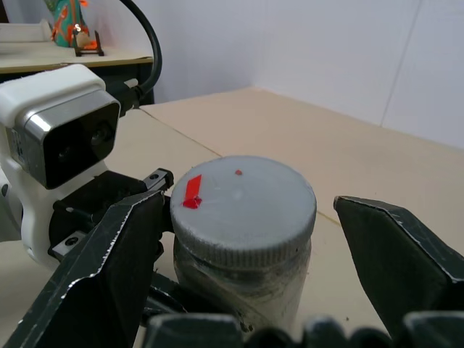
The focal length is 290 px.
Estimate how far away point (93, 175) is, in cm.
16.5
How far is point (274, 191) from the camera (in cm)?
10.2
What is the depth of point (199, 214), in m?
0.09
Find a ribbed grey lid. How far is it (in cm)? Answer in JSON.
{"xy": [251, 217], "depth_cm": 9.1}
